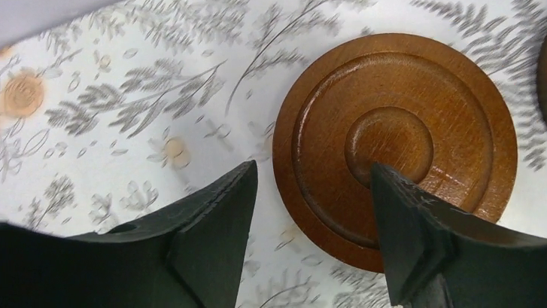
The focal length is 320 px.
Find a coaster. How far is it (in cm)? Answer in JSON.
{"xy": [393, 102], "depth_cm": 15.2}
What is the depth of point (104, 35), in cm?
18.7
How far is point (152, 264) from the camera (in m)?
0.06
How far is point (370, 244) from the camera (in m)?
0.15
